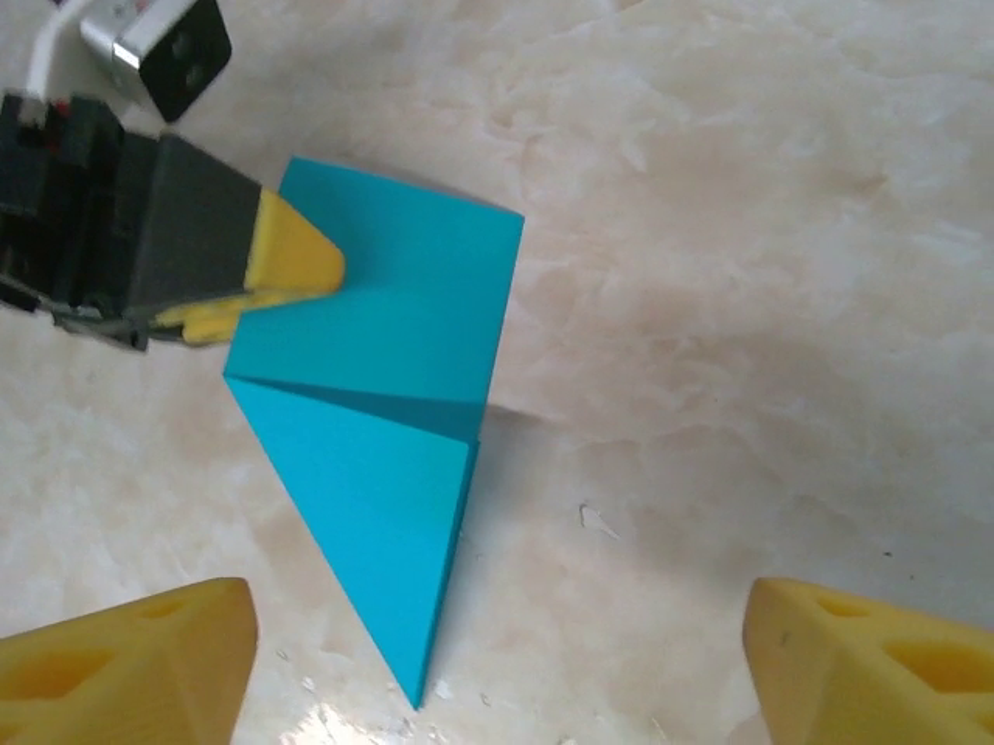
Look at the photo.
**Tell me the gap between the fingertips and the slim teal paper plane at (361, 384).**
about 152 mm

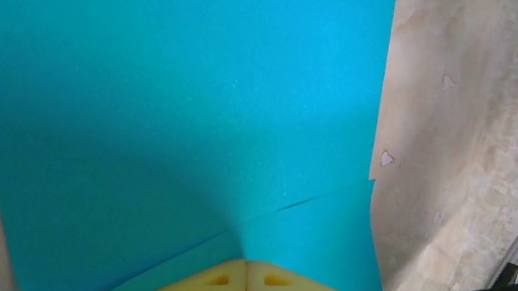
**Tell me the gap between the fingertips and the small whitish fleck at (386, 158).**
about 72 mm

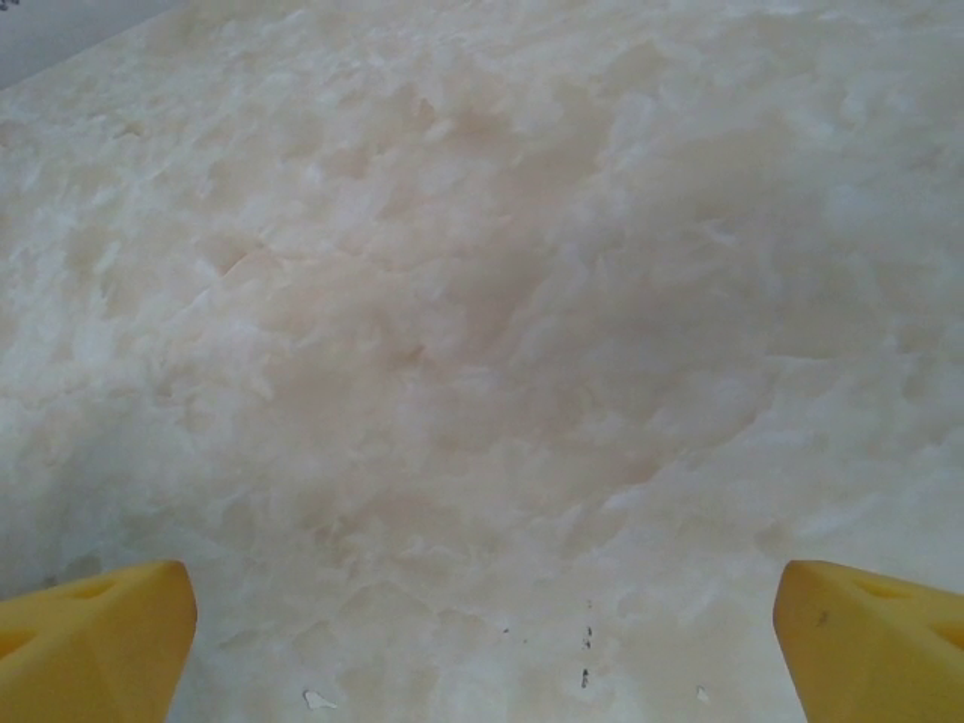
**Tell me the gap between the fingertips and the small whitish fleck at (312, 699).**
about 198 mm

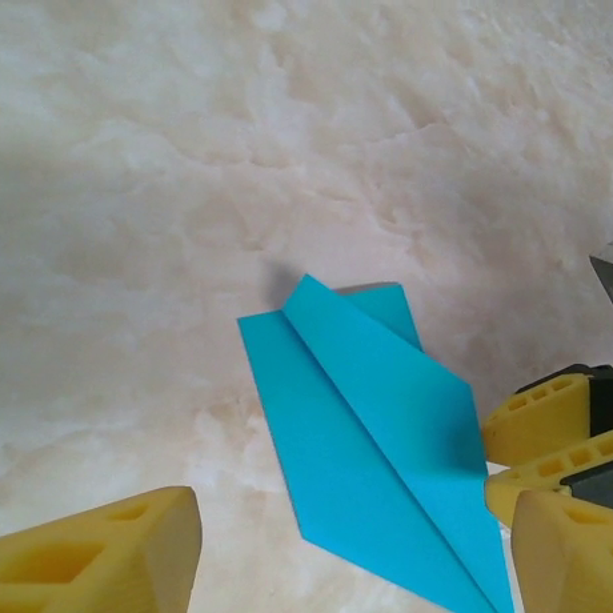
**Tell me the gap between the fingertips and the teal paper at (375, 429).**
about 150 mm

